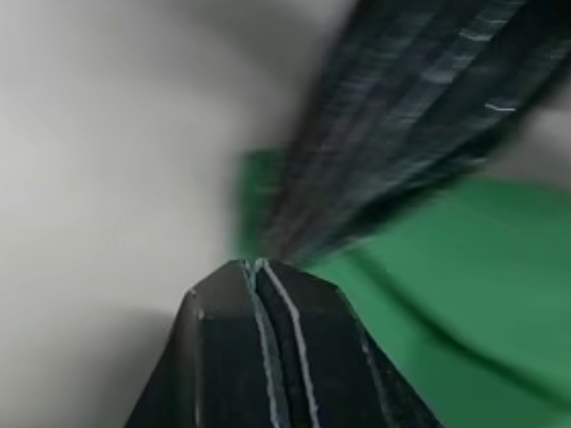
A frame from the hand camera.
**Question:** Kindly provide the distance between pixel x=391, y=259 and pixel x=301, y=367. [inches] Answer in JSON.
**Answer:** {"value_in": 2.4}

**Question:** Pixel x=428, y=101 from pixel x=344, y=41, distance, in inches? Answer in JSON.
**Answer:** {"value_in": 0.6}

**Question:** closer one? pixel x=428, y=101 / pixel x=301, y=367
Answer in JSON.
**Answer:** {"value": "pixel x=301, y=367"}

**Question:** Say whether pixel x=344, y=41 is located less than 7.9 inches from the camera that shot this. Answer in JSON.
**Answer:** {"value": true}

